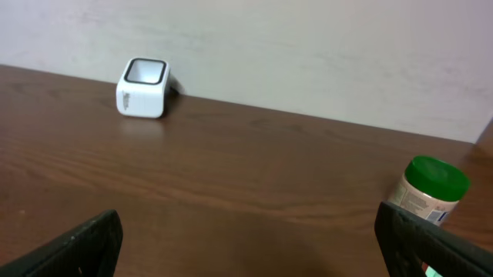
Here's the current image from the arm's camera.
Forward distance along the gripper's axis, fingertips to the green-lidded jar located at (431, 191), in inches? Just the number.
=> 7
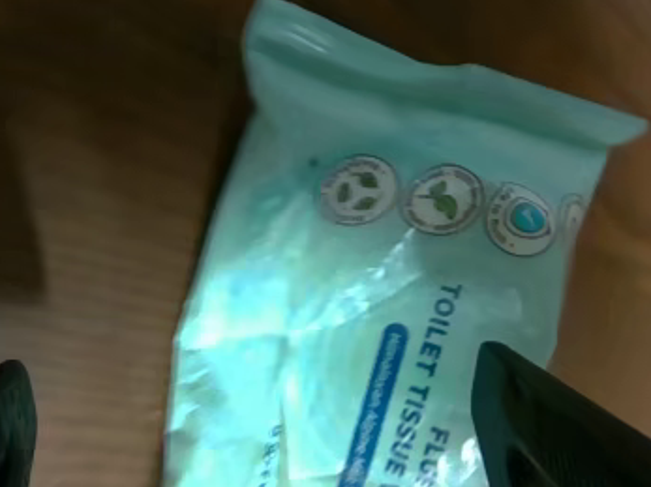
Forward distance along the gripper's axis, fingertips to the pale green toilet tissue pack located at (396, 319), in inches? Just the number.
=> 1
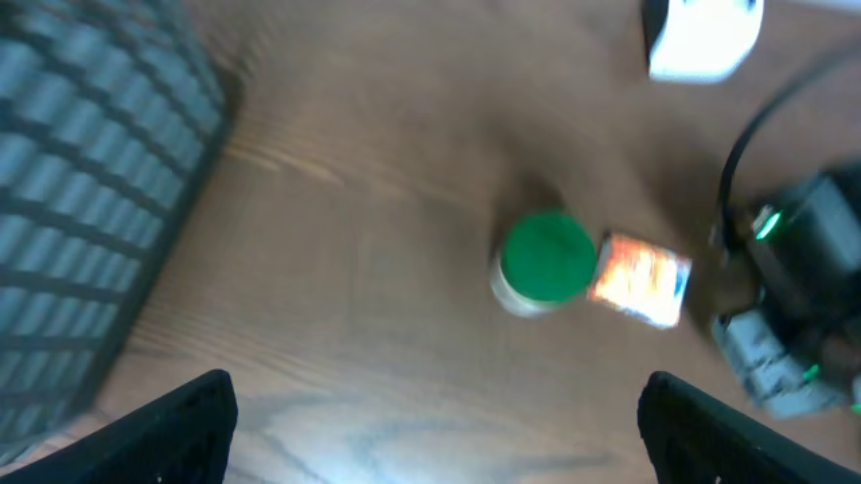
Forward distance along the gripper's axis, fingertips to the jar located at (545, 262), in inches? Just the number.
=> 8
